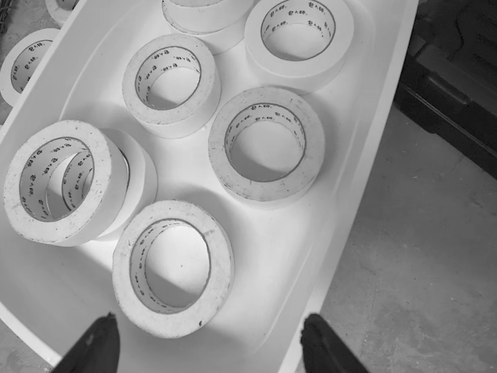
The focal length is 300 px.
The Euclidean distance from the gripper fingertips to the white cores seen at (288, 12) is 36.1 centimetres.
